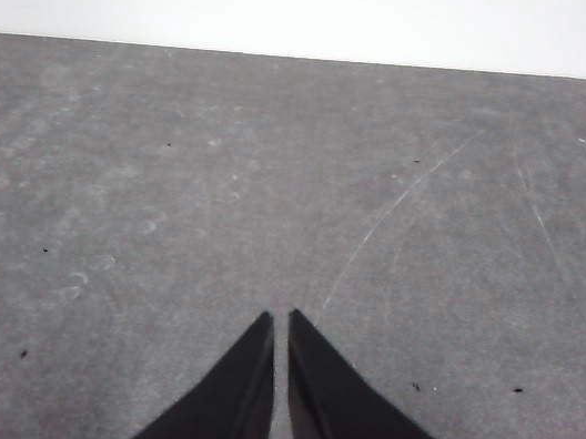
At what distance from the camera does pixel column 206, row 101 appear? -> 21.2 in
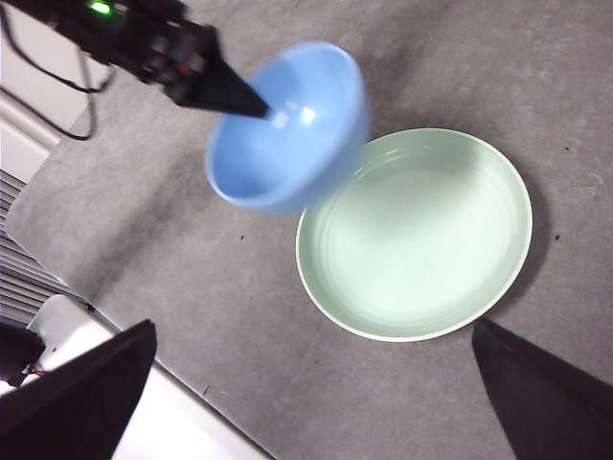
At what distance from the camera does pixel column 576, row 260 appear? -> 12.7 in
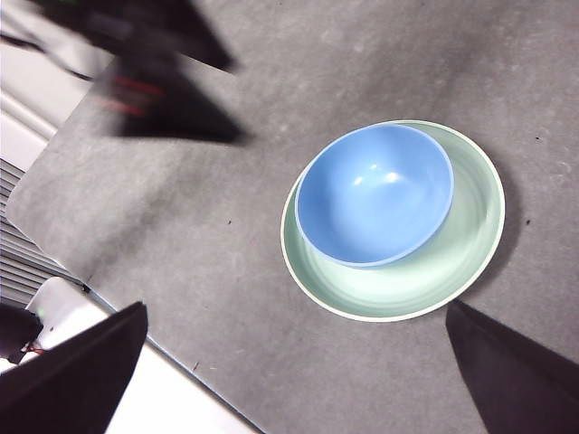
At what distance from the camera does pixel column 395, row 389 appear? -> 12.7 in
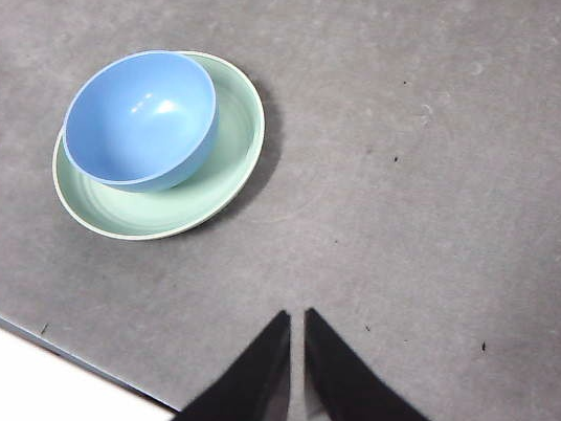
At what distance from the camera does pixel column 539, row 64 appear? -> 16.6 in
